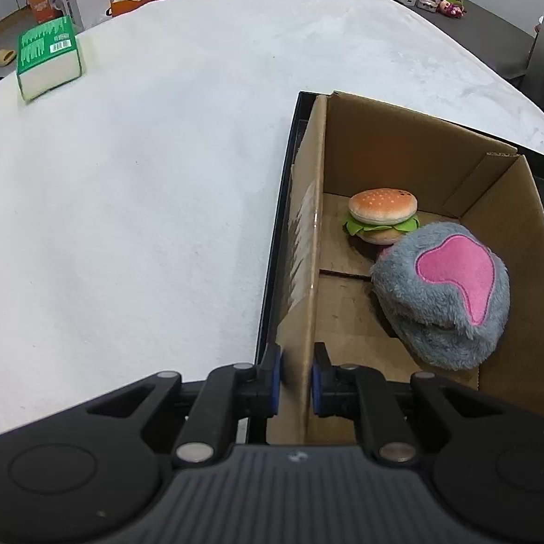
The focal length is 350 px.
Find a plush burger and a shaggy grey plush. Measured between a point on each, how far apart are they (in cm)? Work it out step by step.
Plush burger: pixel (382, 214), depth ≈ 20.4 cm
Shaggy grey plush: pixel (450, 320), depth ≈ 15.6 cm
Gap in the image plane ≈ 6.2 cm
Depth gap = 20.4 - 15.6 = 4.8 cm
Total distance = sqrt(gap in the image plane^2 + depth gap^2) = sqrt(6.2^2 + 4.8^2) = 7.8 cm
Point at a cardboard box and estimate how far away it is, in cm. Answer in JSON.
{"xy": [465, 176], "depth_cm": 20.4}
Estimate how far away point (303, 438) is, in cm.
10.4
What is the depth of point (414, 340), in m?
0.185
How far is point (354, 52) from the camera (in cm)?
36.1
